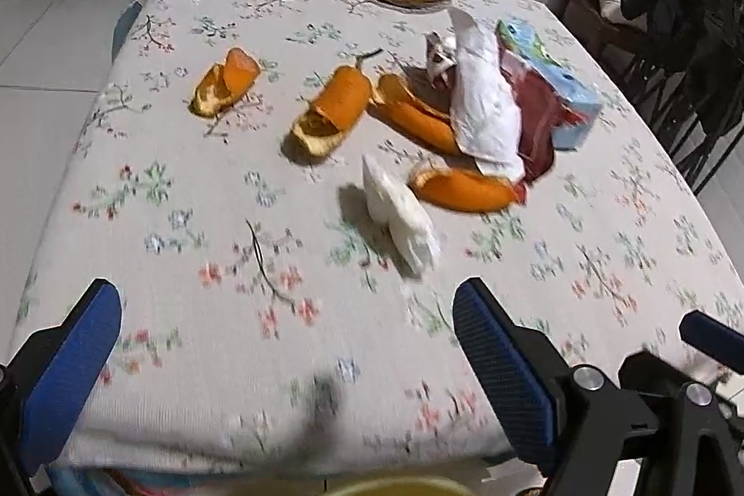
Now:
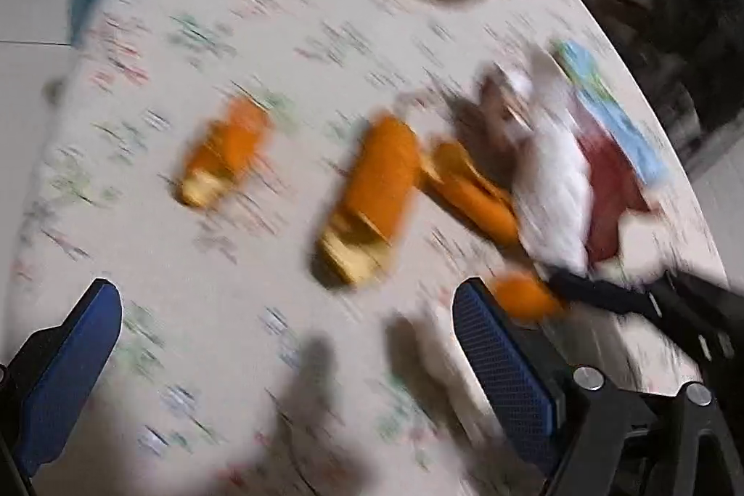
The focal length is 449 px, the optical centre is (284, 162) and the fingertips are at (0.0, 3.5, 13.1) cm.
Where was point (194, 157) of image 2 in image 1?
[203, 85]
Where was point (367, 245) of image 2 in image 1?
[327, 136]
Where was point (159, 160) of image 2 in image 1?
[179, 91]
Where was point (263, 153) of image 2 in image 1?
[256, 92]
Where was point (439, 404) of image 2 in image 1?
[384, 243]
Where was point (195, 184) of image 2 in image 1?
[203, 101]
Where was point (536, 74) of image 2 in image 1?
[458, 26]
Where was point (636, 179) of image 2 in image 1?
[556, 95]
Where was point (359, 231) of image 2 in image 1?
[322, 127]
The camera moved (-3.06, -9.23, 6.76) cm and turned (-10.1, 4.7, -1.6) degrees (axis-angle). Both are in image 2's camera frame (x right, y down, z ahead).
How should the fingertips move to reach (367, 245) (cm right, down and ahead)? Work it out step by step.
Same point in image 1: (327, 136)
Lens distortion: small
Corrected for the turn = (327, 136) rotated by (10.1, -4.7, 1.6) degrees = (292, 56)
Disparity in y = 56 - 245 = -189 px
Pixels from centre = 56 - 162 = -106 px
Depth = (focal length * move down - pixels from centre * move ahead) / disparity = (449 * (-9.23) - (-106) * 6.76) / (-189) = (-4144.27 - (-716.56)) / (-189) = -3427.71 / (-189) = 18.1 cm
Right of the camera = (x - centre x) * depth / focal length = (367 - 284) * 18.1 / 449 = 3.3 cm
Down from the camera = (y - centre y) * depth / focal length = (245 - 162) * 18.1 / 449 = 3.3 cm
From the fingertips = (right, down, depth) - fingertips = (3.3, 3.3, 18.1) - (0.0, 3.5, 13.1) = (3.3, -0.2, 5.0) cm
Between the fingers? no
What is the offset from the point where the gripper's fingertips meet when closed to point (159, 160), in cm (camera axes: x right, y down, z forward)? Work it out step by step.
Same point in image 1: (179, 91)
Lens distortion: small
Corrected for the turn = (179, 91) rotated by (10.1, -4.7, 1.6) degrees = (137, 0)
Disparity in y = 0 - 160 = -160 px
Pixels from centre = 0 - 162 = -162 px
Depth = (focal length * move down - pixels from centre * move ahead) / disparity = (449 * (-9.23) - (-162) * 6.76) / (-160) = (-4144.27 - (-1095.12)) / (-160) = -3049.15 / (-160) = 19.1 cm
Right of the camera: about -5.5 cm
Down from the camera: about -0.1 cm
From the fingertips = (right, down, depth) - fingertips = (-5.5, -0.1, 19.1) - (0.0, 3.5, 13.1) = (-5.5, -3.6, 6.0) cm
Between the fingers? no
